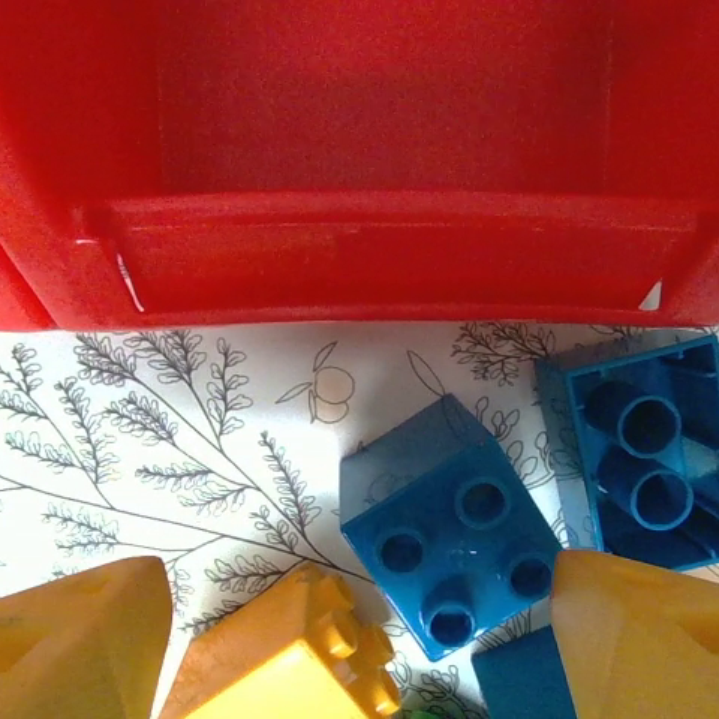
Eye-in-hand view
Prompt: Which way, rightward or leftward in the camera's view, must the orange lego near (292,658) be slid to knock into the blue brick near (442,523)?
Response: Rightward.

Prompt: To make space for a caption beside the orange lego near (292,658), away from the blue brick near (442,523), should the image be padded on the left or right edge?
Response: Left.

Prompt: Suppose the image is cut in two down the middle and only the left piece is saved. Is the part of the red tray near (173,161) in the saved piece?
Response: Yes.

